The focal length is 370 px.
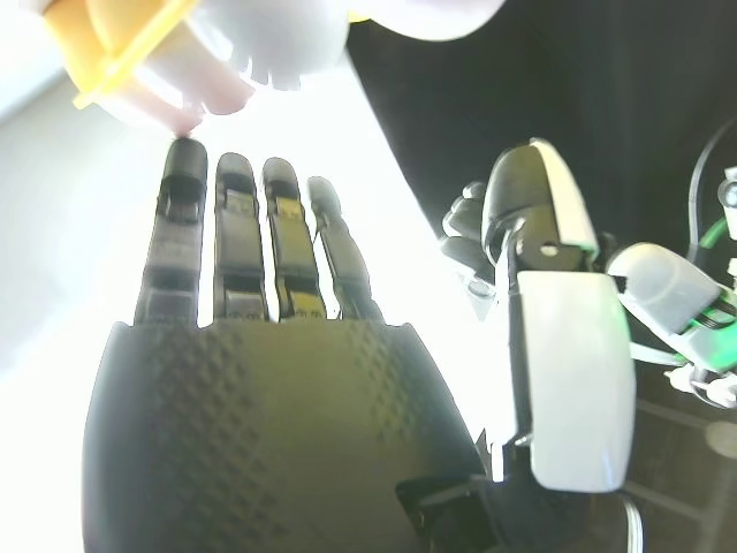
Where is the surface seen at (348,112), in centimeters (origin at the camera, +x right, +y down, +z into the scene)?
(-2.7, -19.8, 41.2)

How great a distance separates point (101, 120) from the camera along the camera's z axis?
0.296m

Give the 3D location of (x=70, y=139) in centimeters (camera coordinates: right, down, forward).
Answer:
(-24.7, -12.1, 28.8)

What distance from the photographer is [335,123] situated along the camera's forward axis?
40.7cm

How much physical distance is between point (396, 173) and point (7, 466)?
49.6 cm

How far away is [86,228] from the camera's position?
30.6 centimetres

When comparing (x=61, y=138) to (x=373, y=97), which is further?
(x=373, y=97)

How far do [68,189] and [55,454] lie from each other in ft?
0.808

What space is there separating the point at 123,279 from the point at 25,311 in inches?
3.04

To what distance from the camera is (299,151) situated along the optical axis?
0.392 meters

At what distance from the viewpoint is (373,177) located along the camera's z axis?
44.6 cm

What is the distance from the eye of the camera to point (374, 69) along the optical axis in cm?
41.2

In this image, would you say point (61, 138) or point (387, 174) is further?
point (387, 174)

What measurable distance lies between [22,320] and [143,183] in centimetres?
15.3

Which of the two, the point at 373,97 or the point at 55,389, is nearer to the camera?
the point at 55,389

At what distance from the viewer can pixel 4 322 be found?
28.8 centimetres

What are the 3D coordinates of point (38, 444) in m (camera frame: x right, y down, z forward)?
(-0.307, 0.145, 0.320)

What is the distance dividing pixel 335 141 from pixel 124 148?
20.6 cm

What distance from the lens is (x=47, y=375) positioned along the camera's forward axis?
0.312 m

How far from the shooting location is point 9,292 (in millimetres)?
285

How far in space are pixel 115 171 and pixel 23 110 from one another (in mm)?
72
